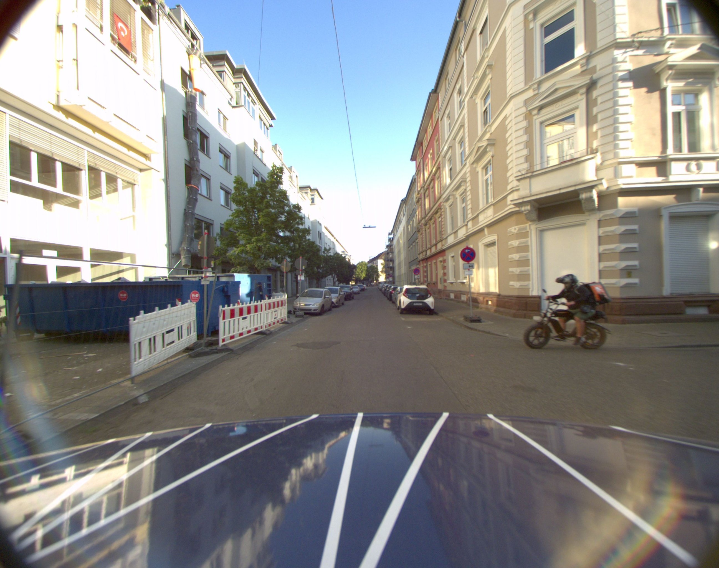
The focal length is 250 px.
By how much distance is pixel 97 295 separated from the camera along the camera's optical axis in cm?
698

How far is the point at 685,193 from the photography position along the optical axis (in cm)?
760

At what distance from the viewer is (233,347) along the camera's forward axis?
23.2 ft

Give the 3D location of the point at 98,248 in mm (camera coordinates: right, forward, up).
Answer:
(-11357, 10941, 1639)

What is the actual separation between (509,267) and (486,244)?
7.87 ft

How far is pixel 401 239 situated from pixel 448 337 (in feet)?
148

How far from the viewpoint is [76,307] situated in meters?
7.16

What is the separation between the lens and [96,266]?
1087 centimetres

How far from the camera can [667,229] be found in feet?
24.9

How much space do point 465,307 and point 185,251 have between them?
624 inches

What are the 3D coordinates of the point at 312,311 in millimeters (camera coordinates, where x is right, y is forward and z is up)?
(-2526, 13254, -1284)

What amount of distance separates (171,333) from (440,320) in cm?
1012

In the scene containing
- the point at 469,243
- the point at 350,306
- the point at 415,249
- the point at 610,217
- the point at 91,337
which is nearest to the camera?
the point at 91,337

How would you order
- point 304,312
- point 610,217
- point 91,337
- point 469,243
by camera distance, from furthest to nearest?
point 469,243 → point 304,312 → point 610,217 → point 91,337

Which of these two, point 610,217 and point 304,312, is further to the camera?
point 304,312

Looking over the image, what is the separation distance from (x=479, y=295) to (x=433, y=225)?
13.0m

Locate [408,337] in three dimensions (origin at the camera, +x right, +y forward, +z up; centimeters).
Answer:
(150, 804, -160)

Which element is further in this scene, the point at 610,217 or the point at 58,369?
the point at 610,217

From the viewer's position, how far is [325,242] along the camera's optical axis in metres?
57.9

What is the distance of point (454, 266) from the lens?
1910 cm

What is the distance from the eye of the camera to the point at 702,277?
786 centimetres

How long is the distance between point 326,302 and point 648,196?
13.3m

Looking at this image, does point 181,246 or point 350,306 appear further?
point 350,306
